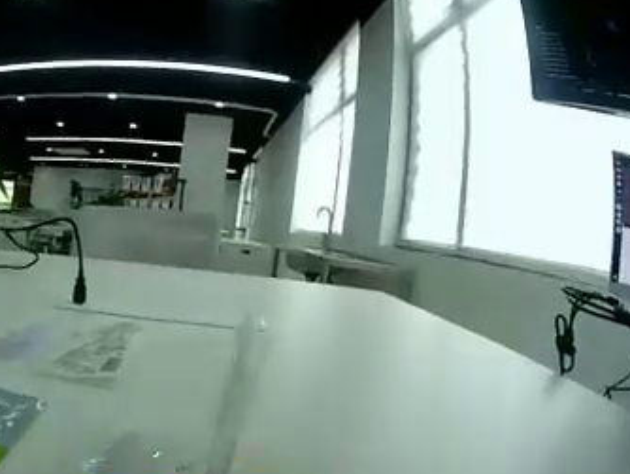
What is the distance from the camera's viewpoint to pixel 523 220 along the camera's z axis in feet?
4.391

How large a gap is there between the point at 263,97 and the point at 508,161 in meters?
3.929

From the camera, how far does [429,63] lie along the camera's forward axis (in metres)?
2.017

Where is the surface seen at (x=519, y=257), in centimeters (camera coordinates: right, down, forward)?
(73.4, 4.3, 129.0)

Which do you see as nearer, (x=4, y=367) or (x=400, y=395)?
(x=4, y=367)

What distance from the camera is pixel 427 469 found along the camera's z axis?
0.730 ft

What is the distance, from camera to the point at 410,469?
0.722ft

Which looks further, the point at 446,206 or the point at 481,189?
the point at 446,206

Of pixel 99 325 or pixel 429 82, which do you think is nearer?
pixel 99 325

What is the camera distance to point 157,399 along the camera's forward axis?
0.250 m

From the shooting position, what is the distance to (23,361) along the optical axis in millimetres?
247

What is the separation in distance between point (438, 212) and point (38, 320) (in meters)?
1.813

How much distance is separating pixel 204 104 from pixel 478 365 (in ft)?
15.904

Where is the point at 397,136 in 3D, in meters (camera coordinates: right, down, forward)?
(0.495, -0.589, 2.270)

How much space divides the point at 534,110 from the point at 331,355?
4.379 ft

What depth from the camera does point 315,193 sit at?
3925mm

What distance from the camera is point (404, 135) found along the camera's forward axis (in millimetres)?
2272
